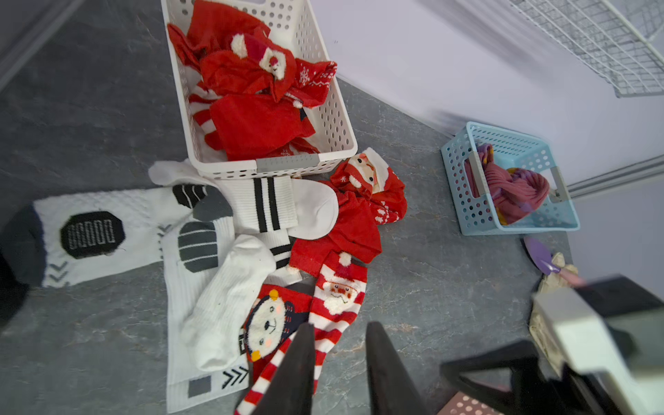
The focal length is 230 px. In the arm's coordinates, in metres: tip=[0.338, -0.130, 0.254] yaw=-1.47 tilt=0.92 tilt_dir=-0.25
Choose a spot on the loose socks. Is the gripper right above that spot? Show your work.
Loose socks: pixel (262, 209)
Going straight down, the gripper lands at: (259, 315)
Error right in the image ≈ -0.010 m
Error up in the image ≈ 0.124 m
Image right, in the arm's axes = (cos(yaw), sin(yaw)) = (cos(-1.47), sin(-1.47)) = (0.101, -0.995)
Image up, in the arm's axes = (-sin(yaw), cos(yaw)) = (0.995, 0.101)
Move = error right × image right + error up × image up = -0.010 × (0.101, -0.995) + 0.124 × (0.995, 0.101) = (0.122, 0.022) m
Target = tip + move = (0.338, -0.130) + (0.122, 0.022) = (0.460, -0.108) m
Distance to move = √(0.122² + 0.022²) = 0.124 m
Lined up (within 0.02 m)? 0.124 ≥ 0.02, so no
